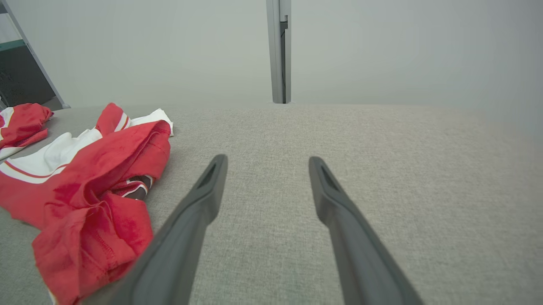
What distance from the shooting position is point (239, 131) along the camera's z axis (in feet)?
1.014

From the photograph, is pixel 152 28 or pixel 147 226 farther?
pixel 152 28

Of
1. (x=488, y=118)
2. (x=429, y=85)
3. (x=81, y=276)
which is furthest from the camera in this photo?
(x=429, y=85)

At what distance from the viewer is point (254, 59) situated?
2.084 ft

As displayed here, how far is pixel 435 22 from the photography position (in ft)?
1.630

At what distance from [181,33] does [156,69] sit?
169mm

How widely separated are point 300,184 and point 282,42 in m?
0.528

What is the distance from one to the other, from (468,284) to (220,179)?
181 millimetres

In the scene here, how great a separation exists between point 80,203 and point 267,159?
177 mm

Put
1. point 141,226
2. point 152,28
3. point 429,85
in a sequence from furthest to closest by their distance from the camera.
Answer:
point 152,28 > point 429,85 > point 141,226

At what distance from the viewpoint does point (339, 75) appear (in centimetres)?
61.7

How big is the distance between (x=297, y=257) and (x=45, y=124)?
1.822 feet

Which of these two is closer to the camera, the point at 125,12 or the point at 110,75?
the point at 125,12

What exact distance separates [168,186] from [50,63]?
1.026 m

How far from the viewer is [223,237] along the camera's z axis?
0.173 m

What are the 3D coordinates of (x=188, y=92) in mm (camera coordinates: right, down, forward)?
(-295, -206, 742)

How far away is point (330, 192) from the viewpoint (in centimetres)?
8.3

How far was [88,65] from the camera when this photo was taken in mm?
751

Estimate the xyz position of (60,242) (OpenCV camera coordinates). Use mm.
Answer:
(-144, 64, 134)

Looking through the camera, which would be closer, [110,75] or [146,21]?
[146,21]

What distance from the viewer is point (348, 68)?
60.0 centimetres

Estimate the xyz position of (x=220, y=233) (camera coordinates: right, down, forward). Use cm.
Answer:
(-4.2, 7.2, 17.6)

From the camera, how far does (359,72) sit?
601mm
